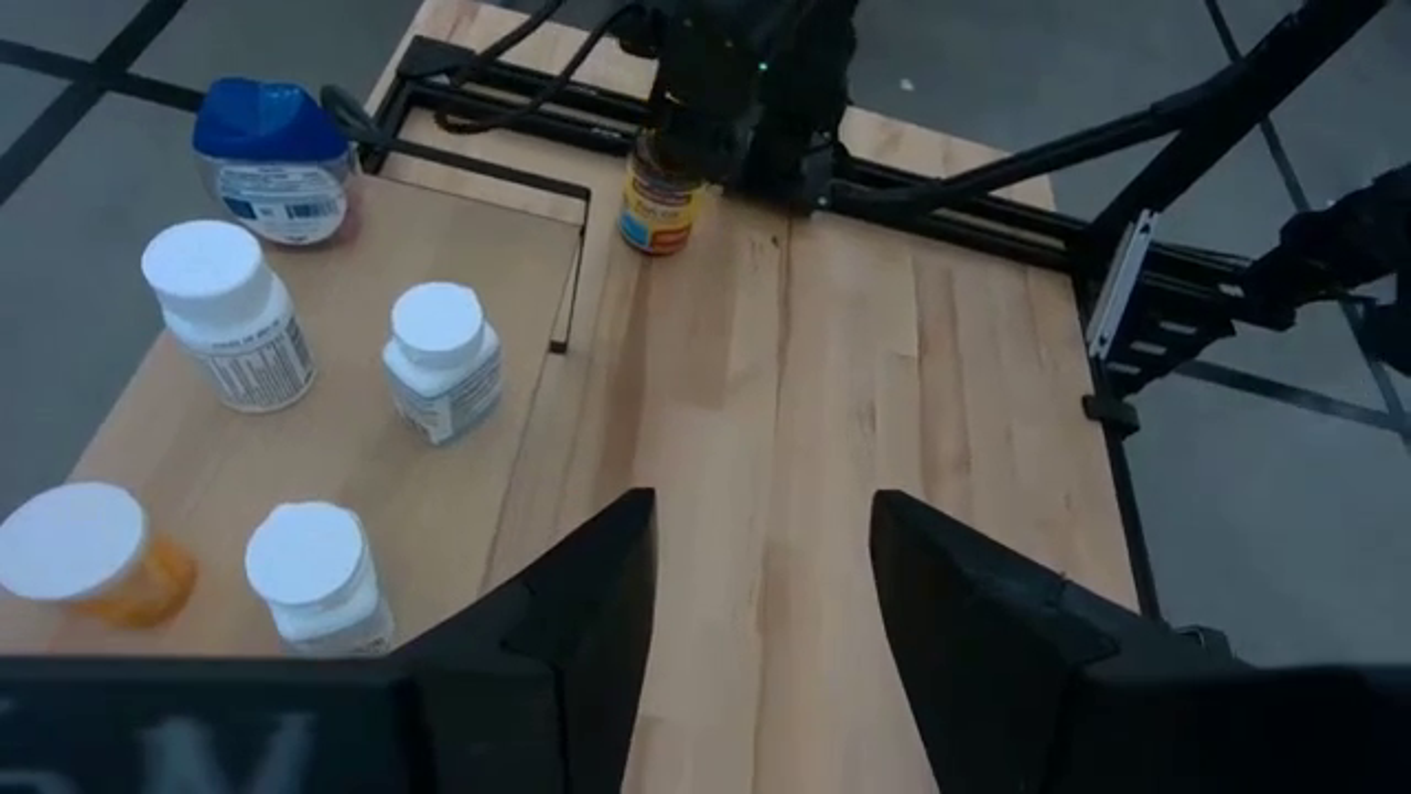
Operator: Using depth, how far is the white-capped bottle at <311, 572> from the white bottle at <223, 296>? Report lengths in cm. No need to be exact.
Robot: 13 centimeters
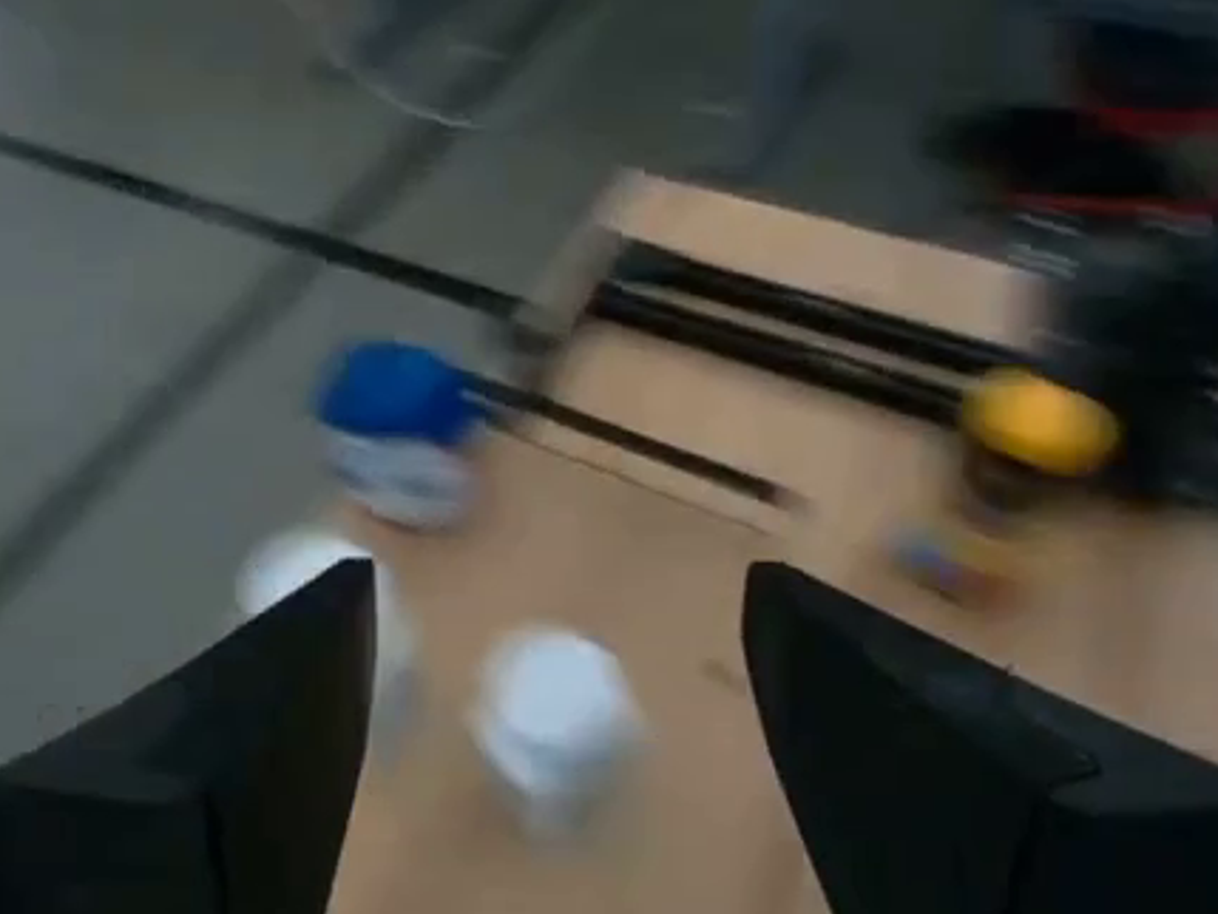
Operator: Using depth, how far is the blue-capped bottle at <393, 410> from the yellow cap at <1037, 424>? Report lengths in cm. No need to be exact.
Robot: 33 centimeters
